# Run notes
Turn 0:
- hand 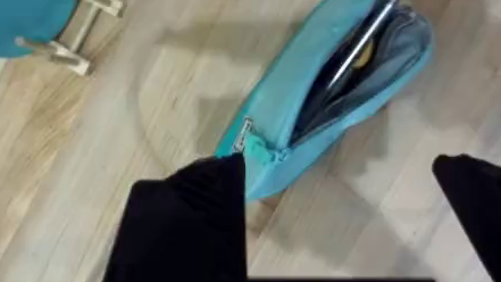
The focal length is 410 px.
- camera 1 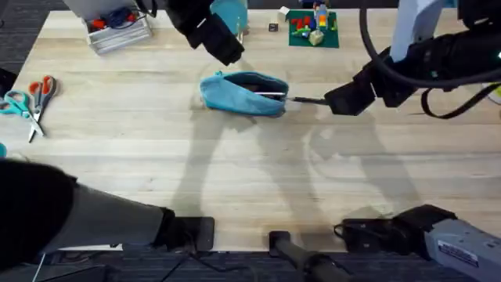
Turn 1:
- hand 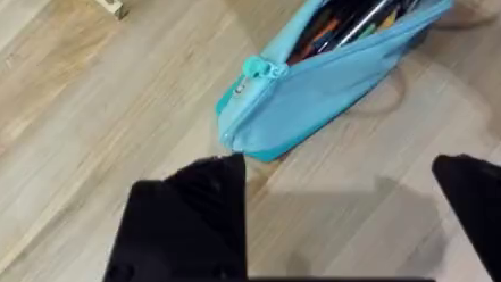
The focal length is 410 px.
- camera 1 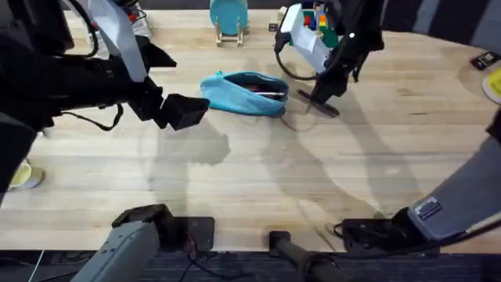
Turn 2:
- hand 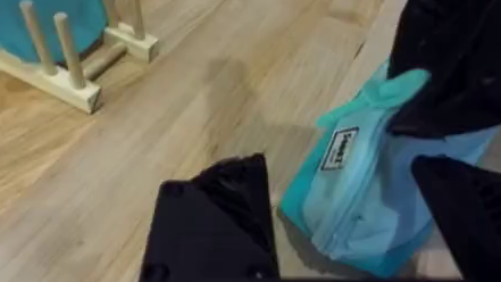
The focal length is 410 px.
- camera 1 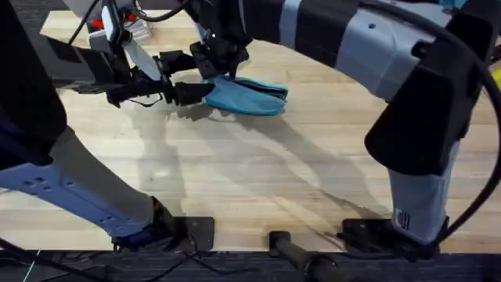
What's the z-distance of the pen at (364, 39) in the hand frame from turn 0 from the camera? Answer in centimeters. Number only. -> 36.0
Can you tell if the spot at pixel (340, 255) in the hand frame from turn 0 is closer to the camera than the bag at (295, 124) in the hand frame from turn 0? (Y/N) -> N
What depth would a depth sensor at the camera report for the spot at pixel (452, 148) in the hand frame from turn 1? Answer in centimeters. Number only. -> 37.8
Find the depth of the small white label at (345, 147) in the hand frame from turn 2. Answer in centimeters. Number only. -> 21.9
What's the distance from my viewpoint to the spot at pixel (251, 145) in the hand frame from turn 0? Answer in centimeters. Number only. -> 34.1
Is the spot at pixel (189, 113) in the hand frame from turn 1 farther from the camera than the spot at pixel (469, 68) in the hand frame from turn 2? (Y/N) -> Y
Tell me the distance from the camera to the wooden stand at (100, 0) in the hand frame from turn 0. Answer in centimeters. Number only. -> 39.6
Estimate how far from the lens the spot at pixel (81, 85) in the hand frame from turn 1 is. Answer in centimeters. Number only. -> 43.4
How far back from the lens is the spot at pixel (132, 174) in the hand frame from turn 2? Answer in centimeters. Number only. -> 26.4
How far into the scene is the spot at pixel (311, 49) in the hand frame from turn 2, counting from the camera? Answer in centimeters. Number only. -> 36.4
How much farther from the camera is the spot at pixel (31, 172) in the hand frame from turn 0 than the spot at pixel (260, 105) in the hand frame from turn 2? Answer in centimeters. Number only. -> 12.1
